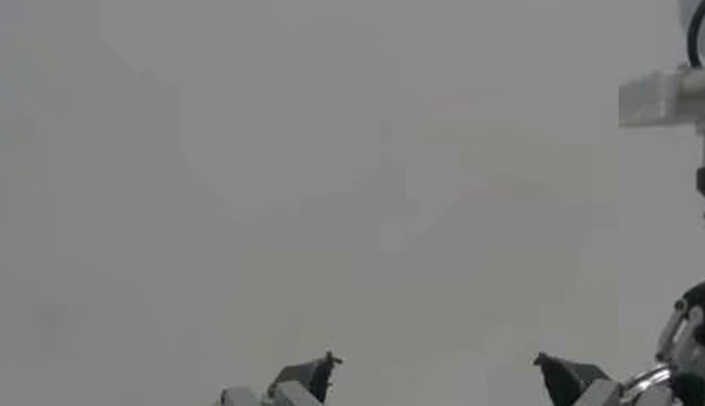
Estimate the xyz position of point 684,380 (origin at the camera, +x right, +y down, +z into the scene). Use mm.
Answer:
(209, 111, 317)

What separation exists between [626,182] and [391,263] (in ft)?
1.010

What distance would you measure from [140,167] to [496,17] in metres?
0.463

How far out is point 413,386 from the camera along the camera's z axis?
66.7 cm

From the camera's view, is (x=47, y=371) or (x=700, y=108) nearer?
(x=700, y=108)

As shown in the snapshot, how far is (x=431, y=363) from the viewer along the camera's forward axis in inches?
26.19

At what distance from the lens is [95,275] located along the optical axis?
690 millimetres

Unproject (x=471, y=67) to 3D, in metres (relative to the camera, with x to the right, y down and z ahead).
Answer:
(0.145, -0.163, 0.662)

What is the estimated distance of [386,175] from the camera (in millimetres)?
668

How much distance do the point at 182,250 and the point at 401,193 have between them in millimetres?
275

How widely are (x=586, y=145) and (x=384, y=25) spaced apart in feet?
0.933

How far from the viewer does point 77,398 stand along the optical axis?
2.275ft

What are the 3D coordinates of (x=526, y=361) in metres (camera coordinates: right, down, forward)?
(0.219, 0.199, 0.657)

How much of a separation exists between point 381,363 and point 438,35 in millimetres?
405

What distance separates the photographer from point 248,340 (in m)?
0.680

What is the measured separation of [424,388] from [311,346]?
150 mm

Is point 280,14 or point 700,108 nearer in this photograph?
point 700,108

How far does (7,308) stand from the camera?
69.6 cm

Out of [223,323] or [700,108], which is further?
[223,323]

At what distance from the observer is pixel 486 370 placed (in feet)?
2.168

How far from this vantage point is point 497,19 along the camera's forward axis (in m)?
0.660
